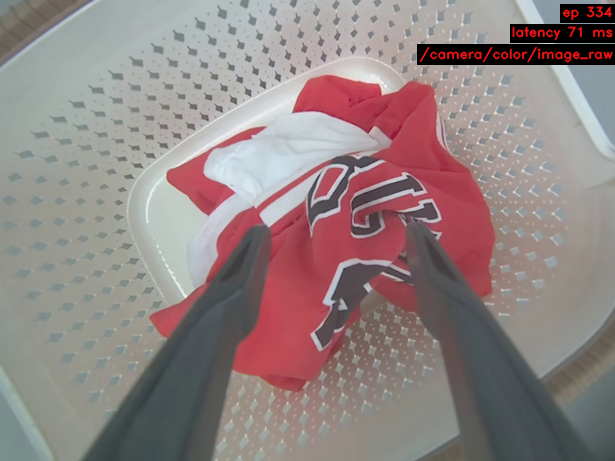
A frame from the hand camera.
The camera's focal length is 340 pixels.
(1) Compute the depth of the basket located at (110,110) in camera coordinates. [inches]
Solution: 8.3
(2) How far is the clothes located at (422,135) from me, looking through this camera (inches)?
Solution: 8.4
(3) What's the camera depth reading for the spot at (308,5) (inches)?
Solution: 7.7
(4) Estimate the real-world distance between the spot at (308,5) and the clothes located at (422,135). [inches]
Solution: 4.1
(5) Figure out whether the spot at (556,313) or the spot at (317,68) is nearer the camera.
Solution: spot at (556,313)
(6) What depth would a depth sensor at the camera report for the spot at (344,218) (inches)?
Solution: 6.3
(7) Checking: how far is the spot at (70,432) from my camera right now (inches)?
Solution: 7.0
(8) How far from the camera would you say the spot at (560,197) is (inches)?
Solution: 6.9
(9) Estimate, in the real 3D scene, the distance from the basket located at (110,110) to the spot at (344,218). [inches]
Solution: 6.2
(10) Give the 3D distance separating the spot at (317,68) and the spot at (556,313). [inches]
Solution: 9.0
